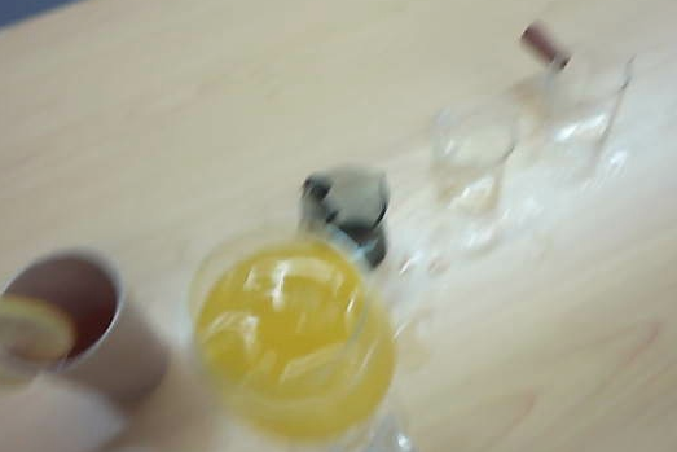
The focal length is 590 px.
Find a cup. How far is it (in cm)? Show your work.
Pixel: (117, 359)
Endpoints: (71, 381), (104, 258)
Size in the image = √((104 − 71)² + (381 − 258)²) = 127 px
True size ≈ 7.0 cm
Distance = focal length × true size ÷ size in the image = 590 × 7.0 ÷ 127 = 32.5 cm
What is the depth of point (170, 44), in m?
0.570
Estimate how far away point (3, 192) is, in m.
0.487
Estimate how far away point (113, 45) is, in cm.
57.3
